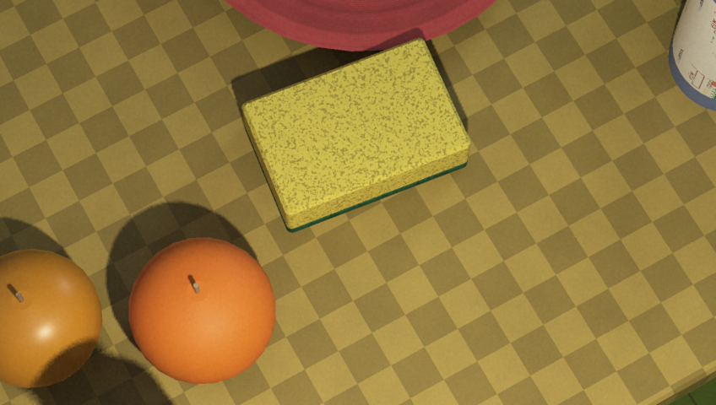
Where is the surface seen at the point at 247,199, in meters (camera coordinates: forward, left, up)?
(1.014, 0.060, 0.002)

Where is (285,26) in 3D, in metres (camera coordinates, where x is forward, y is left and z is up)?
(1.025, 0.040, 0.096)

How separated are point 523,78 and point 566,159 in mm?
53

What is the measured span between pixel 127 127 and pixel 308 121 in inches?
4.17

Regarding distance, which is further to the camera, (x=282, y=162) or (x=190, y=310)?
(x=282, y=162)

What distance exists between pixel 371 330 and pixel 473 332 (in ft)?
0.177

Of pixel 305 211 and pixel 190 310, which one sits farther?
pixel 305 211

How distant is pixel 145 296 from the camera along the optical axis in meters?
0.933

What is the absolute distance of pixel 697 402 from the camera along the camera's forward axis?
1.890m

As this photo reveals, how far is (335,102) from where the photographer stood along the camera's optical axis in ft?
3.273

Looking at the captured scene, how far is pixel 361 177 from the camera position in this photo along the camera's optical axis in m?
0.983

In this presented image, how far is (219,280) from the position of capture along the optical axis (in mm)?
928

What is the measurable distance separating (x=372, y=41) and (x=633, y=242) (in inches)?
7.03

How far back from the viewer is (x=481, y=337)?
98.9cm

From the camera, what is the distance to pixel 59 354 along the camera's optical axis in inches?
36.70

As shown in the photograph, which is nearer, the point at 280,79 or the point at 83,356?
the point at 83,356

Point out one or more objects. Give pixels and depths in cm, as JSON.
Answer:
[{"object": "sponge", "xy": [355, 134], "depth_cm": 99.2}]

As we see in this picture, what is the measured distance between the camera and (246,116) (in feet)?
3.268
